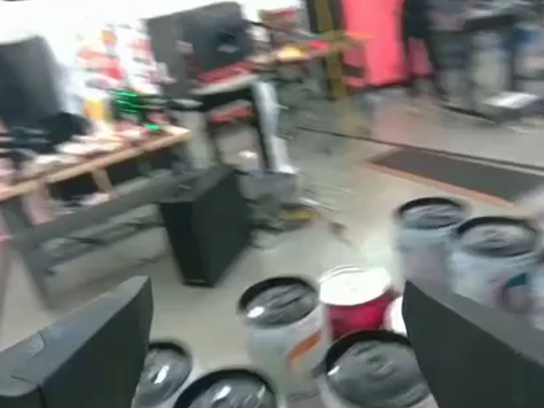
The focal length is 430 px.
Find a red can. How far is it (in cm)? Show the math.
Location: (358, 294)
Edges: (325, 305), (393, 290)
Apparent span = sqrt((393 - 325)^2 + (305 - 290)^2) = 70 px
Real span: about 5.2 cm
Distance = focal length * real span / apparent span = 430 * 5.2 / 70 = 31.9 cm
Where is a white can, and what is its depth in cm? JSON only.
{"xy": [495, 241], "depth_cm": 28.3}
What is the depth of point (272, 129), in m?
3.446
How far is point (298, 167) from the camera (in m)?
3.906
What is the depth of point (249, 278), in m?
2.481
